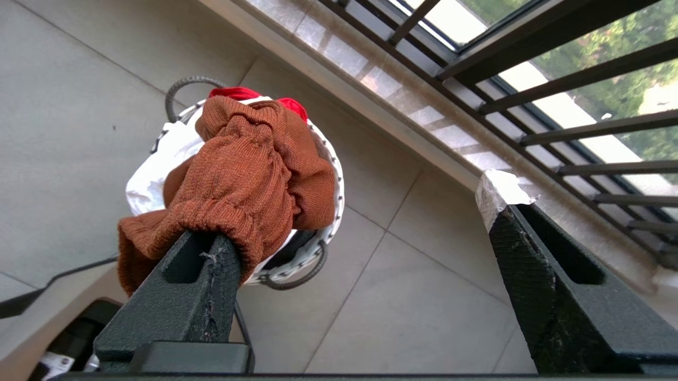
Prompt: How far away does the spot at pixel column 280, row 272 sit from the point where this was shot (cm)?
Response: The depth is 56.1 centimetres.

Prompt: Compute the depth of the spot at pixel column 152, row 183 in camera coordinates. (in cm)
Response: It's about 49.9 centimetres away.

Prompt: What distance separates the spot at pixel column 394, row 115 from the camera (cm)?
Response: Approximately 63.1 centimetres.

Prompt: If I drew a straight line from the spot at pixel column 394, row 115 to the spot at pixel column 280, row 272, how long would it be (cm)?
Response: Straight line: 34.4 centimetres.

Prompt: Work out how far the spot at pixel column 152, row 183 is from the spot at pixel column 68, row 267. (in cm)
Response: I'd say 48.6 centimetres.

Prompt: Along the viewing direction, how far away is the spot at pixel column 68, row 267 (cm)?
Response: 78.7 centimetres, roughly.

